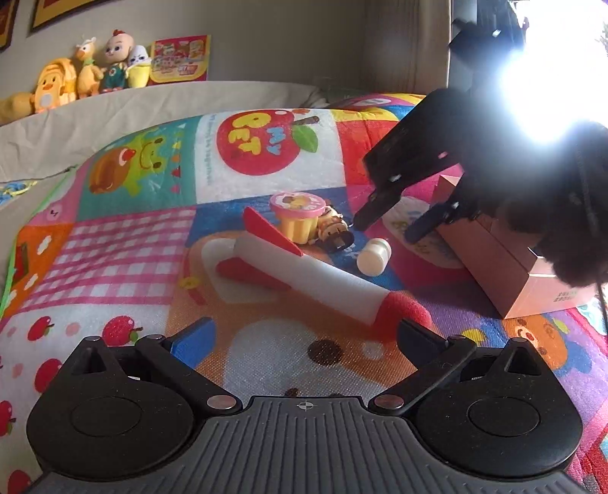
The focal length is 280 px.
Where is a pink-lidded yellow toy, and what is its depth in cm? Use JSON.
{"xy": [298, 211], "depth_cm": 26.6}
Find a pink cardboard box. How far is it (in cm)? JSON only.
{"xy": [516, 278], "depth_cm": 19.9}
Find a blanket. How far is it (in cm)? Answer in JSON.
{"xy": [117, 258], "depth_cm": 24.6}
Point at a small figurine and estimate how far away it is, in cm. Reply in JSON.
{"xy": [91, 72], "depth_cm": 77.7}
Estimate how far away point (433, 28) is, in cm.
57.1
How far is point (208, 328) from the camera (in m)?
0.12
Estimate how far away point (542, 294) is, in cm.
19.7
